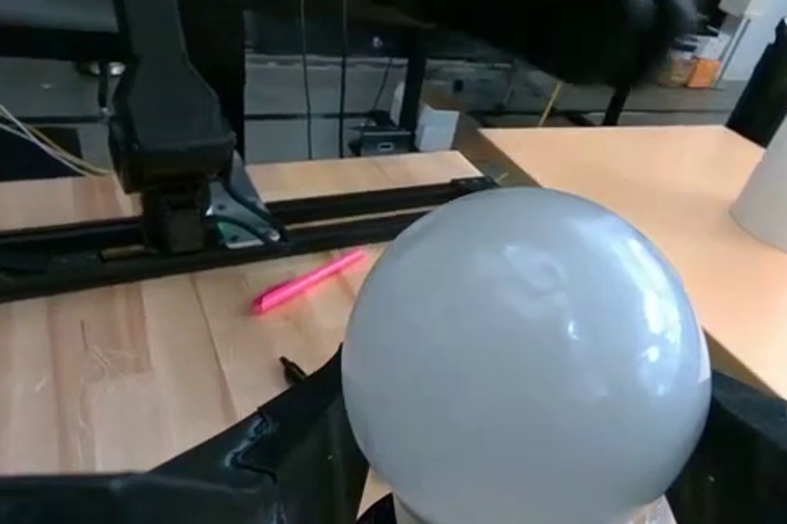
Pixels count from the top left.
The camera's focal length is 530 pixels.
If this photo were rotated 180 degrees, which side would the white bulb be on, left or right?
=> left
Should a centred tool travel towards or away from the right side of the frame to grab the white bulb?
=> towards
